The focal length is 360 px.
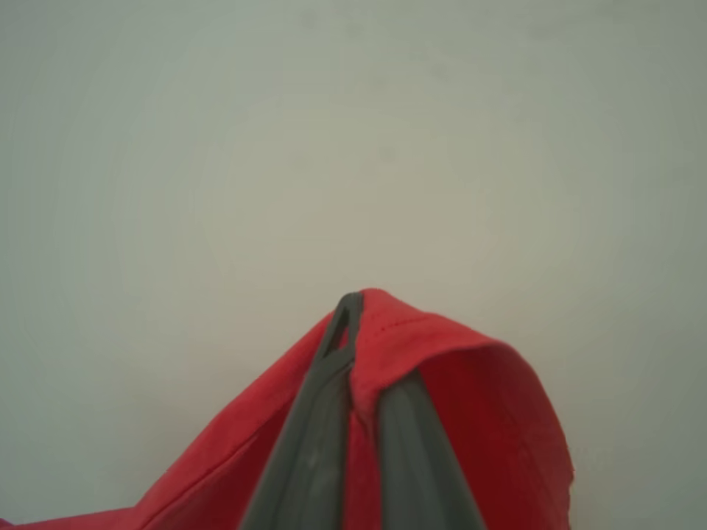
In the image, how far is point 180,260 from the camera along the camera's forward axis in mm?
420

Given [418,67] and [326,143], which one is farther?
[326,143]

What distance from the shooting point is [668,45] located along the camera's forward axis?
24.9 cm

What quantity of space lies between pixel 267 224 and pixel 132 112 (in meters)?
0.177

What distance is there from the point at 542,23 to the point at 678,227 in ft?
0.660

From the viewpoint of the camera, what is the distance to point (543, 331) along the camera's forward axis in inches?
13.47

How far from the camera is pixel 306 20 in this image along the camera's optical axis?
0.325m

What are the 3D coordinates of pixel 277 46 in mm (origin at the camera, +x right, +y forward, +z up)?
(-70, 334, 203)

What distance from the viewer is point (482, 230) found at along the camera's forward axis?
332 mm

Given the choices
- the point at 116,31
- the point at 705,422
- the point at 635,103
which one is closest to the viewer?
the point at 635,103

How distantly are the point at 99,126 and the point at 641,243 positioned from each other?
1.748ft

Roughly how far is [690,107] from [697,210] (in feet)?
0.266

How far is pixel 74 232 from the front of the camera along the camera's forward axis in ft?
1.382

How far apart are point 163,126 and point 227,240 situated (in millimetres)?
129

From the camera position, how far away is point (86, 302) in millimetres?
457

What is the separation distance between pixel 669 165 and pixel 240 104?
38.0cm

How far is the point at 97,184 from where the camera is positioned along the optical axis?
40.3 centimetres

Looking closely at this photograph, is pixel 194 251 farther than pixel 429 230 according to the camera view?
Yes

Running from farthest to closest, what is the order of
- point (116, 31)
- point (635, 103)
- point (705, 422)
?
1. point (116, 31)
2. point (705, 422)
3. point (635, 103)

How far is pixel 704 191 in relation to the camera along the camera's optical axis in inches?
10.32

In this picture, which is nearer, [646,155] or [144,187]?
[646,155]

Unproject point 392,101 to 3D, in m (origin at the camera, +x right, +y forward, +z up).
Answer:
(0.035, 0.322, 0.147)

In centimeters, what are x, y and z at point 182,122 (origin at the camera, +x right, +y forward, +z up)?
(-17.1, 36.8, 14.3)
